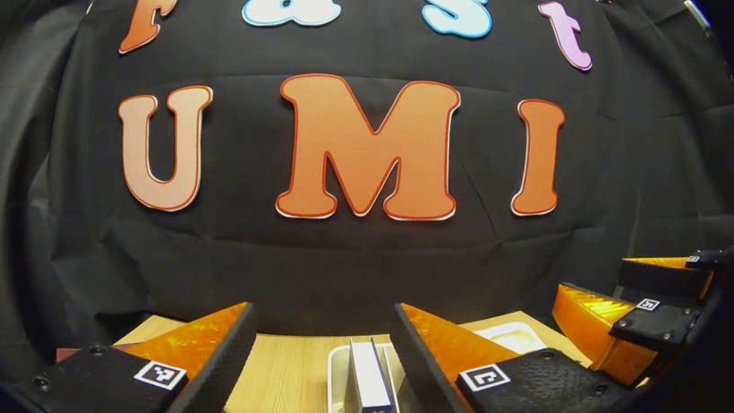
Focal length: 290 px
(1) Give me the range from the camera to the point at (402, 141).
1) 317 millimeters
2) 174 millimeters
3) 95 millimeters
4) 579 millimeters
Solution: 4
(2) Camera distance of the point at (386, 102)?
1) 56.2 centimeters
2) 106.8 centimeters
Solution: 1
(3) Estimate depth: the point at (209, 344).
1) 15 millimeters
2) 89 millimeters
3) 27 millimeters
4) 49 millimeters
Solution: 2
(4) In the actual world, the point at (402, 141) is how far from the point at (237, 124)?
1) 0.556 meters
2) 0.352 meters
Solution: 2
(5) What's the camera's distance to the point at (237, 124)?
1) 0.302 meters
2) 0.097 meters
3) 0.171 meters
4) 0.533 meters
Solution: 4
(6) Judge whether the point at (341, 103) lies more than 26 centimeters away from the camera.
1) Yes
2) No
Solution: 1
